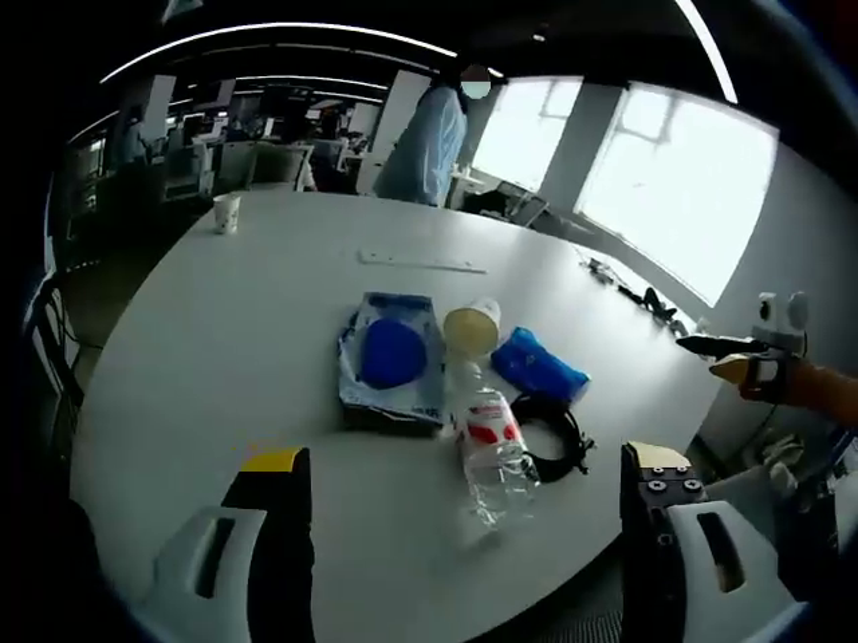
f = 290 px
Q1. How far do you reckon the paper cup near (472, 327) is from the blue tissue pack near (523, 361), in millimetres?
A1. ~89mm

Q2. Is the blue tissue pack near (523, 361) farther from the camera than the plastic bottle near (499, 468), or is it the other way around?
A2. the blue tissue pack

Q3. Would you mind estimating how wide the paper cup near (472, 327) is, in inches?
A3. ~2.9in

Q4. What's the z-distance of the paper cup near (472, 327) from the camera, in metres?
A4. ~0.375m

